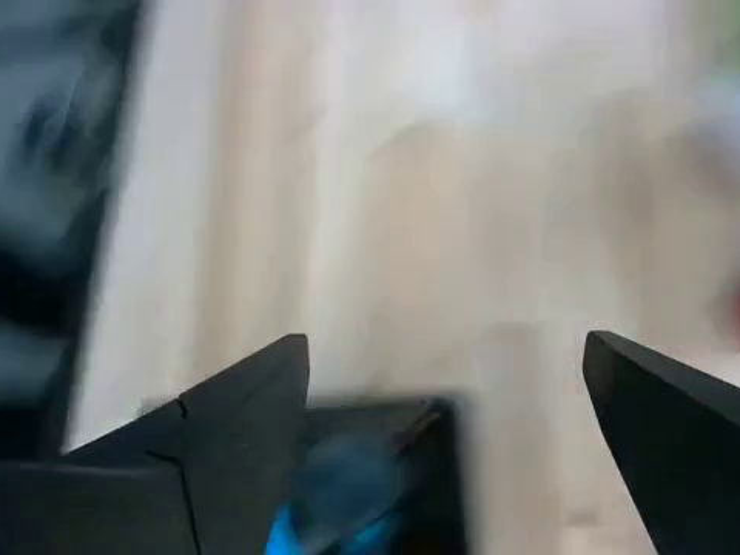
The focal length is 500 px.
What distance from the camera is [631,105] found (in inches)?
10.69

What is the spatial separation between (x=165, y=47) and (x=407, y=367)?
0.294 m

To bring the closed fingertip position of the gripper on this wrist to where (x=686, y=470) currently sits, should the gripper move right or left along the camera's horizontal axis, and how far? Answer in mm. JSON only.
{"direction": "right", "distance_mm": 28}

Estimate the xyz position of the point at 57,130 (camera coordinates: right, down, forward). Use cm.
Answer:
(-19.2, -9.1, 32.4)

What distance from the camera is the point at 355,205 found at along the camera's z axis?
0.984 feet

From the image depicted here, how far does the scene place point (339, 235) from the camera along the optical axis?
11.70 inches

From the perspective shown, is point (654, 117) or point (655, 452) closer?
point (655, 452)

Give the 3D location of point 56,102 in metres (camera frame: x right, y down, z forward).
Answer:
(-0.196, -0.110, 0.330)

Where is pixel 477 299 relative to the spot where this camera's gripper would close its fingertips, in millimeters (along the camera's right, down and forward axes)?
(38, -6, 157)

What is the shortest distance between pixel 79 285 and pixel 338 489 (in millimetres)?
216

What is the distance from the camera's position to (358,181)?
0.304 m

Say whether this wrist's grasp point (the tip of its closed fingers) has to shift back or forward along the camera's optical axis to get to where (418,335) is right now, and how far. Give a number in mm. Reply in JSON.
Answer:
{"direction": "forward", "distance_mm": 161}

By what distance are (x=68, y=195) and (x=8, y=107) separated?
0.349 ft

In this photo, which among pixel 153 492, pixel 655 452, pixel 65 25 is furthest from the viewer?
pixel 65 25

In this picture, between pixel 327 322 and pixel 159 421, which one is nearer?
pixel 159 421

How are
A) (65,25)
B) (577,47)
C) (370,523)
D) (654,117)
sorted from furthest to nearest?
(65,25) > (577,47) > (654,117) > (370,523)

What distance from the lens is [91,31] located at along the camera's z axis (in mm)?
399

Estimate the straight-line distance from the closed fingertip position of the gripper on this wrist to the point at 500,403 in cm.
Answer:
15.4

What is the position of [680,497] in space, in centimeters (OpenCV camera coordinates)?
(4.8, 3.4, 7.4)

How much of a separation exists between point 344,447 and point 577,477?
0.112 meters

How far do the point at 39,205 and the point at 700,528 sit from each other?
41.2cm

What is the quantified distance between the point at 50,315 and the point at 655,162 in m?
0.375

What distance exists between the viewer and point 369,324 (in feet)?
0.911

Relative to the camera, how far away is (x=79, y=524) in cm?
4.4

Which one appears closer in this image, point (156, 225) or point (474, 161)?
point (474, 161)

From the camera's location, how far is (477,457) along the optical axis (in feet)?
0.800

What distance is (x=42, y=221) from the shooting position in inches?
14.14
